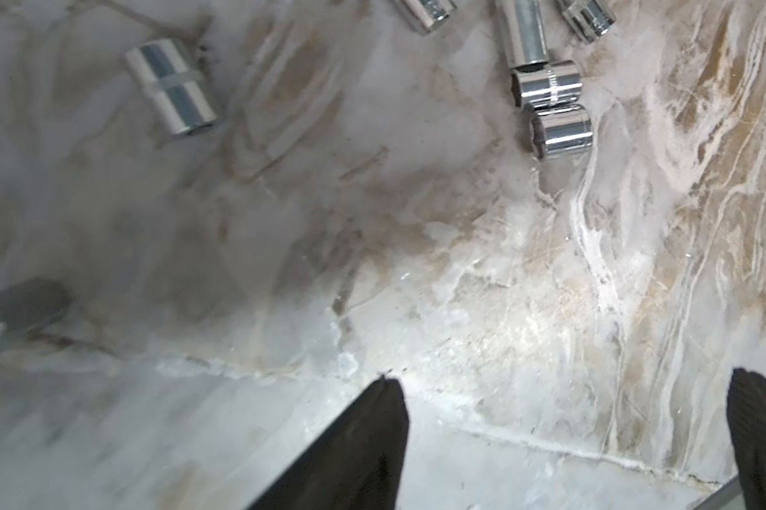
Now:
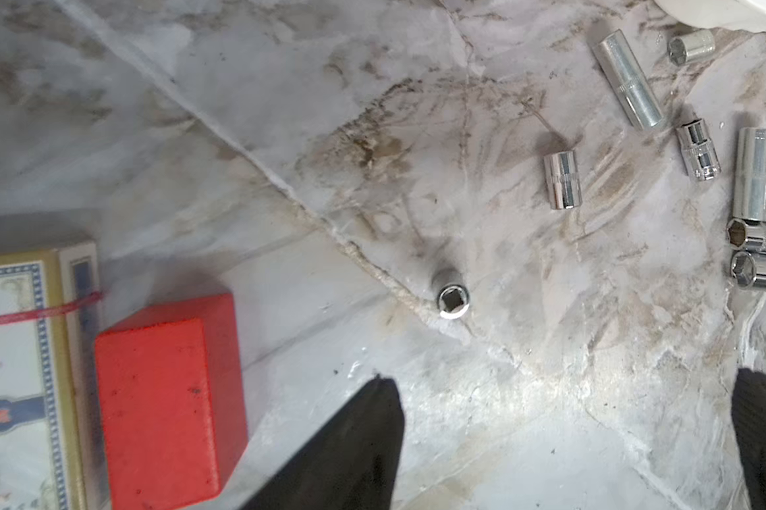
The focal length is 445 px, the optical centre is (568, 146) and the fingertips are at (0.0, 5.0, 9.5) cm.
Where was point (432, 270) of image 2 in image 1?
out of view
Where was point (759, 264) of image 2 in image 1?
[552, 122]
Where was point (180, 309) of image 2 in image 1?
out of view
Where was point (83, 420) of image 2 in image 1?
out of view
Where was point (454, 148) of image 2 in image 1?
out of view
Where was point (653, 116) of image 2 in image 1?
out of view
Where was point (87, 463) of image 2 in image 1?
out of view
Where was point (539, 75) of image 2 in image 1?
out of view
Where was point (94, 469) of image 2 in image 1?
out of view
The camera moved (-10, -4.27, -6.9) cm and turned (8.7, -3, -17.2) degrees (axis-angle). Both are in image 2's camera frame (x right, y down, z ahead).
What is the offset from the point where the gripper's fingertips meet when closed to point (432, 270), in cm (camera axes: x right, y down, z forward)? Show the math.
In image 1: out of view, so can't triangulate
Depth by eye ≈ 19.8 cm
Right of the camera ≈ -6.1 cm
Down from the camera ≈ 5.1 cm
Offset = (right, down, depth) - fingertips = (-6.1, 5.1, 19.8) - (0.0, 5.0, 9.5) = (-6.1, 0.1, 10.3) cm
Between the fingers? no
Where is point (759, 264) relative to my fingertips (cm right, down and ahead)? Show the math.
In image 1: (552, 122)
Lens distortion: small
Without the rotation = (552, 122) rotated by (-8.7, 3, 17.2) degrees = (573, 189)
Shift in x = 573 - 759 = -186 px
Pixels from centre = 573 - 568 = 5 px
Depth = (focal length × move right - pixels from centre × move ahead) / shift = (445 × (-10) - 5 × (-6.9)) / (-186) = (-4450 - (-34.5)) / (-186) = -4415.5 / (-186) = 23.7 cm
Right of the camera ≈ 10.2 cm
Down from the camera ≈ 5.9 cm
Offset = (right, down, depth) - fingertips = (10.2, 5.9, 23.7) - (0.0, 5.0, 9.5) = (10.2, 0.9, 14.2) cm
Between the fingers? no
